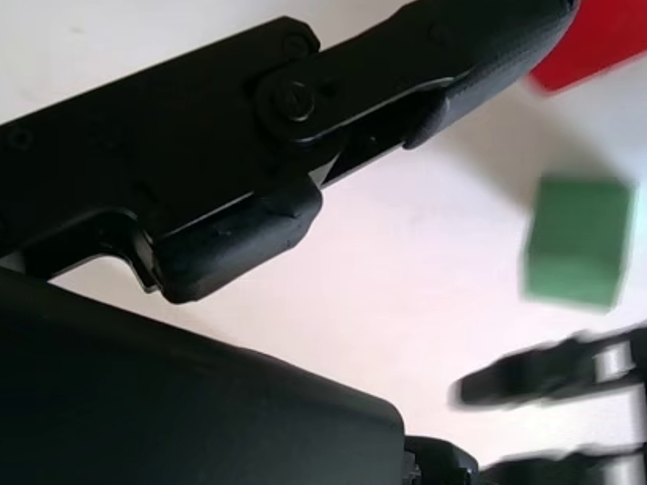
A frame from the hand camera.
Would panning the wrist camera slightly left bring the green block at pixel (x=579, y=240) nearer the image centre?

no

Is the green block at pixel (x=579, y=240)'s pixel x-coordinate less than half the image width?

no

